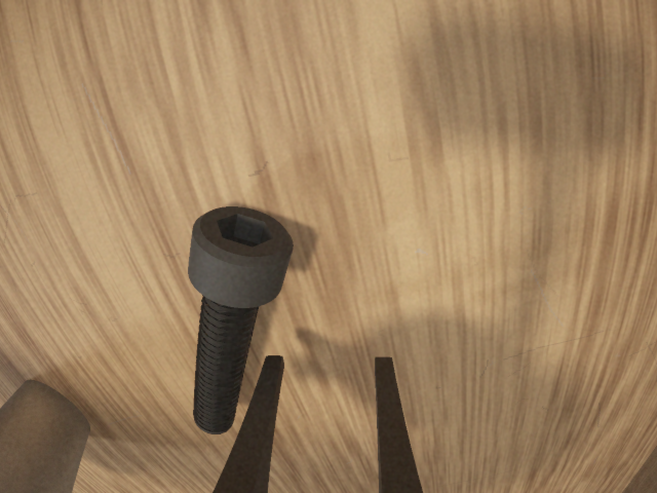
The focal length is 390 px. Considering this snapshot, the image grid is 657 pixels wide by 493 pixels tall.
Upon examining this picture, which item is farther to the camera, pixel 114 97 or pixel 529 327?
pixel 529 327

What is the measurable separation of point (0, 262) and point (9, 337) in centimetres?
6.4

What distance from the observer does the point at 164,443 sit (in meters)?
0.217

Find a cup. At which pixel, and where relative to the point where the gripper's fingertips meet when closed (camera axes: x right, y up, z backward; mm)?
(25, 446), offset (-181, -75, -27)

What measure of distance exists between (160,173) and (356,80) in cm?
7.1

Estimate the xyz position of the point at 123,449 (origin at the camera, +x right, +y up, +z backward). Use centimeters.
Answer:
(-15.2, -14.6, -23.2)

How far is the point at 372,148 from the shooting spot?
0.115 m

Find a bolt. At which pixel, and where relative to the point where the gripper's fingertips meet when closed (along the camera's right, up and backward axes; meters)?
(231, 287), offset (-0.027, 0.029, 0.028)

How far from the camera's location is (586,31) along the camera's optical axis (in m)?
0.087

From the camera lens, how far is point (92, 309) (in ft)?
0.527

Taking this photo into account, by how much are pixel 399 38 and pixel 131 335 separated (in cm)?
16.5

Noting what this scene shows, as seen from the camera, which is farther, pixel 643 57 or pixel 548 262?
pixel 548 262

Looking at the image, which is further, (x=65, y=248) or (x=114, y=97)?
(x=65, y=248)

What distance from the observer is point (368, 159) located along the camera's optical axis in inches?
4.59

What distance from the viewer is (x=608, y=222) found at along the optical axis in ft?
0.388

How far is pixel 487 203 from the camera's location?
120mm

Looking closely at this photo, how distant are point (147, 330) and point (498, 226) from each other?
0.152 metres

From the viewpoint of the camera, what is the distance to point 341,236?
131 millimetres

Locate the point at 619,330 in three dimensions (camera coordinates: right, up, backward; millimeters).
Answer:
(134, -39, -143)
